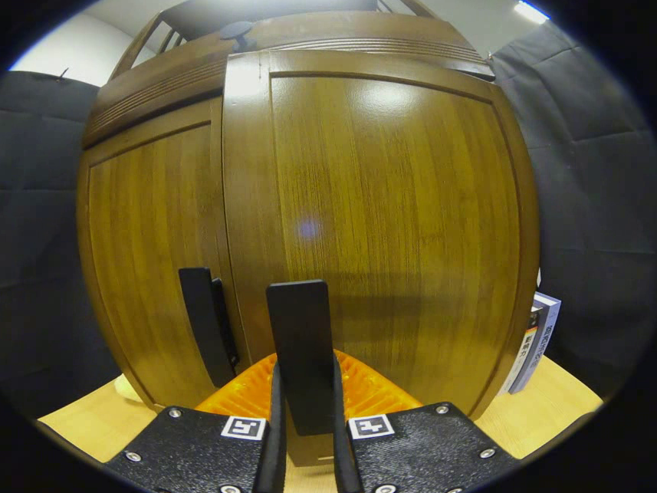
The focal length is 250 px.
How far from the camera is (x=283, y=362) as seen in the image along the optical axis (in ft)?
0.432

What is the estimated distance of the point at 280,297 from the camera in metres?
0.134

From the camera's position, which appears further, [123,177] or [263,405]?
[123,177]

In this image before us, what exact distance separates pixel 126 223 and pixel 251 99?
0.201 metres

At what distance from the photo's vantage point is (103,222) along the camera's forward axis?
20.2 centimetres

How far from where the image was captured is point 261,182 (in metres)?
0.162

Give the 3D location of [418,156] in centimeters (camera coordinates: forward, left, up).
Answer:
(17.4, -7.3, 7.9)

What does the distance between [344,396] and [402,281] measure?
11.4 cm

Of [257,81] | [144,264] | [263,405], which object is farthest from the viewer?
[144,264]

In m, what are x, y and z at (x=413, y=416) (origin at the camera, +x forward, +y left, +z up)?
(0.068, -0.034, -0.073)

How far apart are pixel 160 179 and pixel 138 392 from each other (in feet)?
1.202

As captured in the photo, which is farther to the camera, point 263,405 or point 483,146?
point 483,146

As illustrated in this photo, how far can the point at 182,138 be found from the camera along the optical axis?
7.69 inches

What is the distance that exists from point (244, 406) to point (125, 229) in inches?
9.76

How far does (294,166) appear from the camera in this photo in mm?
169

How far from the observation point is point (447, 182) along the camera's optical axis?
0.585 feet

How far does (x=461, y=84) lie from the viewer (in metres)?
0.160

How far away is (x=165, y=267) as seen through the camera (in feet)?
0.682

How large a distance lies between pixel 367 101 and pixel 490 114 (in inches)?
5.05

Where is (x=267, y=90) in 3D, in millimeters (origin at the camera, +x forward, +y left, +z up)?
(155, 45, 141)

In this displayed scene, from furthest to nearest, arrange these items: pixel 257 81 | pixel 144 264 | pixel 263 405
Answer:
pixel 144 264 > pixel 257 81 > pixel 263 405

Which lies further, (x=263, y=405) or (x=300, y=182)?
(x=300, y=182)

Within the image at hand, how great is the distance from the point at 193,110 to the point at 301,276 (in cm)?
21.8
